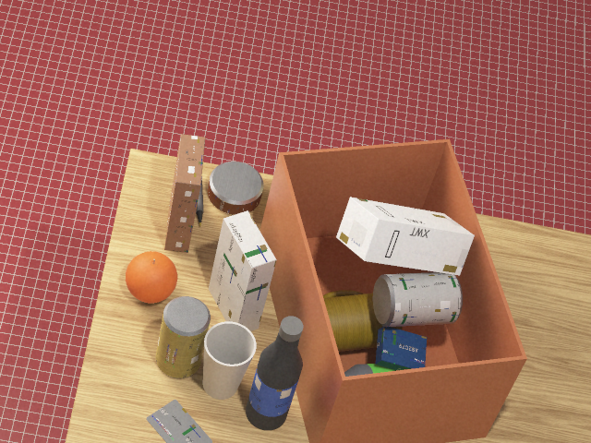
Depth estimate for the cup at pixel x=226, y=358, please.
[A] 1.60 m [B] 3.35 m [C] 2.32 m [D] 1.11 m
[C]
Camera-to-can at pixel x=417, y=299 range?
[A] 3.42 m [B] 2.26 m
[B]
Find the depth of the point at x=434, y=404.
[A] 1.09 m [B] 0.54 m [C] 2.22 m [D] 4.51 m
[C]
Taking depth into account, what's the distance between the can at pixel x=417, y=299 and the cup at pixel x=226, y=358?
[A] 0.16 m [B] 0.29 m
[B]
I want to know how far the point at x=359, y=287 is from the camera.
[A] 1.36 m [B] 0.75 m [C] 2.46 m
[C]
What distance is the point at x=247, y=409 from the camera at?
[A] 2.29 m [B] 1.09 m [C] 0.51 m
[A]
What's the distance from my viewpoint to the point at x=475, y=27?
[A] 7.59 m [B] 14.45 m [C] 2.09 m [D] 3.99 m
[D]
